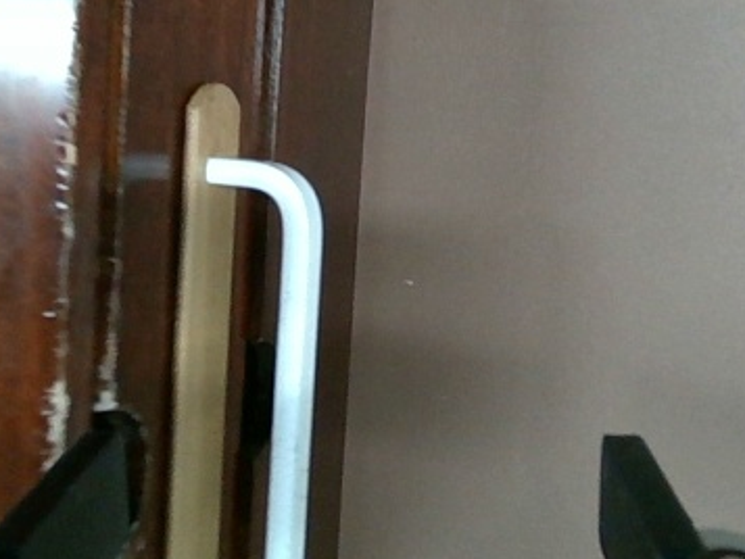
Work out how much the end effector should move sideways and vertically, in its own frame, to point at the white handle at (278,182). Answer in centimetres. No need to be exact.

Shift 3 centimetres to the left and 5 centimetres up.

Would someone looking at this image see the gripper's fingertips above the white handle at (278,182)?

No.

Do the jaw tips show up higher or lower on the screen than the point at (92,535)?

The jaw tips are higher in the picture.

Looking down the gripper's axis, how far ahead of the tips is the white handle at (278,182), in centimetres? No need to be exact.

The white handle at (278,182) is 6 centimetres ahead.

